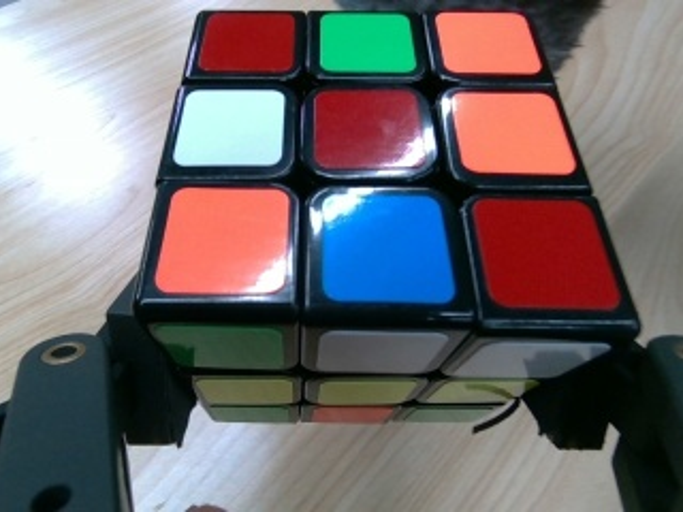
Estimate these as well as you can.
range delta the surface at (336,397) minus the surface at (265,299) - 2.9 cm.
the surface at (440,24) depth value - 9.1 cm.
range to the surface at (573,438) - 8.4 cm.
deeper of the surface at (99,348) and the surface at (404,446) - The surface at (404,446).
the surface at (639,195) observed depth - 24.2 cm.
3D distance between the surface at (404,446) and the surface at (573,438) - 8.6 cm.
